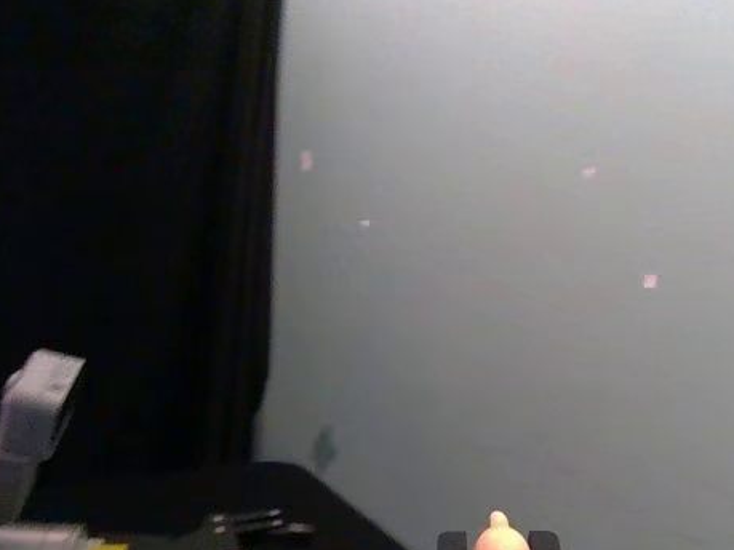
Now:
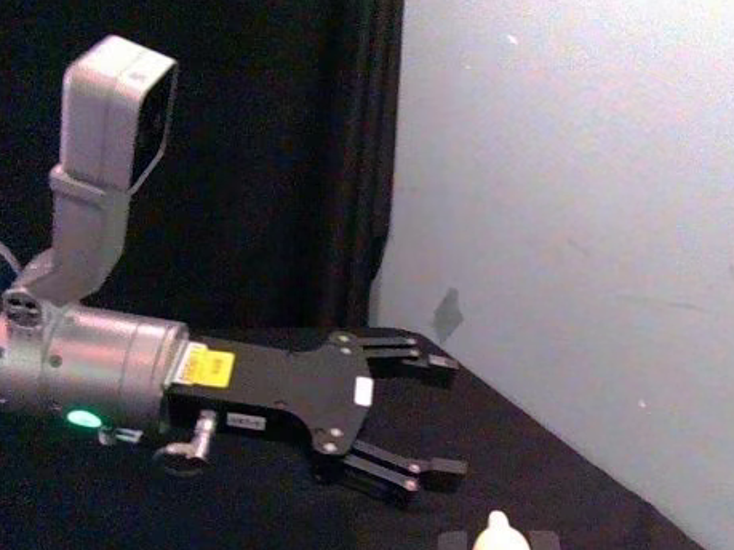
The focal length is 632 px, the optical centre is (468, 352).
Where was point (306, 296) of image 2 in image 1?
[191, 433]
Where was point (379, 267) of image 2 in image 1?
[261, 402]
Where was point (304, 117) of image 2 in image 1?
[186, 273]
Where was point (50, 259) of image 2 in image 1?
out of view
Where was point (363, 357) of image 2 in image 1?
[234, 533]
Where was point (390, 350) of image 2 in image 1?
[258, 524]
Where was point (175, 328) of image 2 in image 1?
[77, 531]
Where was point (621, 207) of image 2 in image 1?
[454, 368]
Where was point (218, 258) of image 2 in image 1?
[102, 405]
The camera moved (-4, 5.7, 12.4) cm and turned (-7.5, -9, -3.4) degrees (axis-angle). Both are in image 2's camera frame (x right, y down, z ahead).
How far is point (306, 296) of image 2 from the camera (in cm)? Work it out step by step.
In image 1: (191, 433)
Lens distortion: small
Corrected for the turn = (191, 433) rotated by (7.5, 9, 3.4) degrees = (302, 335)
Parallax in y = 335 − 296 = 39 px
Pixels from centre = 335 − 352 = -17 px
Depth = (focal length × move down − pixels from centre × move ahead) ÷ parallax = (632 × 5.7 − (-17) × 12.4) ÷ 39 = (3602.4 − (-210.8)) ÷ 39 = 3813.2 ÷ 39 = 97.8 cm
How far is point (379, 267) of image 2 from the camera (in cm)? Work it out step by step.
In image 1: (261, 402)
Lens distortion: small
Corrected for the turn = (261, 402) rotated by (7.5, 9, 3.4) degrees = (366, 310)
Parallax in y = 310 − 267 = 43 px
Pixels from centre = 310 − 352 = -42 px
Depth = (focal length × move down − pixels from centre × move ahead) ÷ parallax = (632 × 5.7 − (-42) × 12.4) ÷ 43 = (3602.4 − (-520.8)) ÷ 43 = 4123.2 ÷ 43 = 95.9 cm
